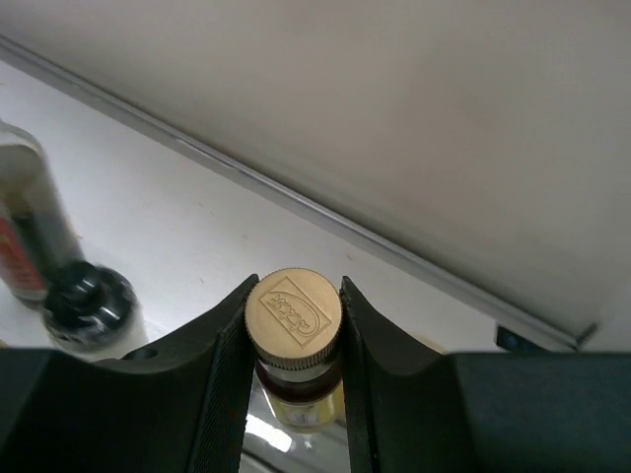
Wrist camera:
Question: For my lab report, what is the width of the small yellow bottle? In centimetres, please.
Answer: 2.3 cm.

